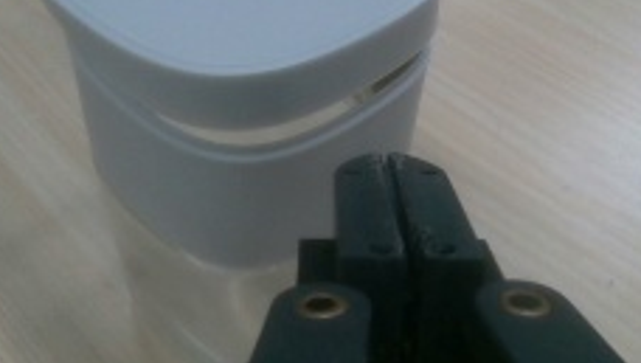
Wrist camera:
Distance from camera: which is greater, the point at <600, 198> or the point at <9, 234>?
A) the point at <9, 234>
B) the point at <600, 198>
B
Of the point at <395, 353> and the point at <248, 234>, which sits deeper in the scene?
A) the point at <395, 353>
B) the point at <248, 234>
B
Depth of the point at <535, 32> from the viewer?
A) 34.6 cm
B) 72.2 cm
A
